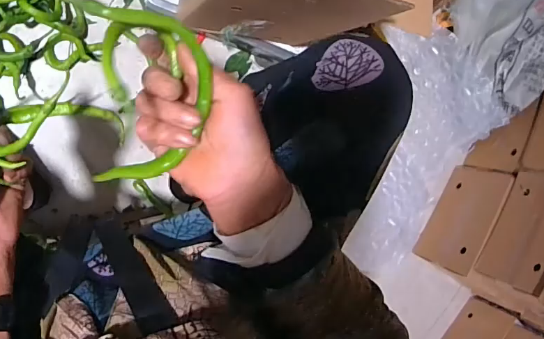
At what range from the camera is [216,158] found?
0.295 meters

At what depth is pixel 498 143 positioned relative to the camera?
933 millimetres

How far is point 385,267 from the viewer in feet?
2.945

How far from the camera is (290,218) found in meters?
0.320

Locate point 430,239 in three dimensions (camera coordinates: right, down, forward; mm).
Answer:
(382, 180, 976)

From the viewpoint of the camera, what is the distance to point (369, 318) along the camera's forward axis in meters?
0.366

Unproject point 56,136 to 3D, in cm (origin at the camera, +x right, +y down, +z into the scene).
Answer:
(-35.6, -4.5, 65.1)

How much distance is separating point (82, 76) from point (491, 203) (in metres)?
0.861

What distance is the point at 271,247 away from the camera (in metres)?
0.317

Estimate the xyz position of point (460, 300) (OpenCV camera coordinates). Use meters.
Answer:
(0.547, 0.393, 1.110)

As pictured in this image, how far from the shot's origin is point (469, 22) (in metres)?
0.835

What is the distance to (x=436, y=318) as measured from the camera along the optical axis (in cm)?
109.3

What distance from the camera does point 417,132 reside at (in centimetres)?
87.9

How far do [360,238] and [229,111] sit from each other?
0.646 meters
